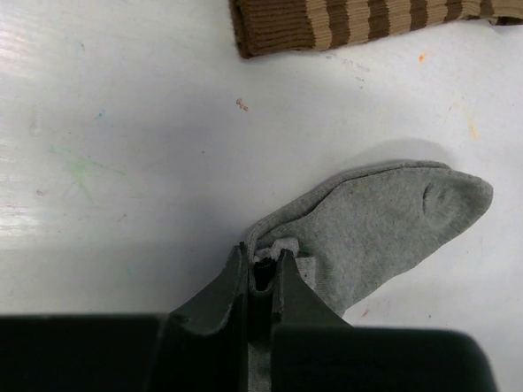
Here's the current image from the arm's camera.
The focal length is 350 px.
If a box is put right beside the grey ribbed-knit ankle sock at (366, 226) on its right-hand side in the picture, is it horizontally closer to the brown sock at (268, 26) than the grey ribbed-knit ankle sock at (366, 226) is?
No.
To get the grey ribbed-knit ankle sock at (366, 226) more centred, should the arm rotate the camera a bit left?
No.
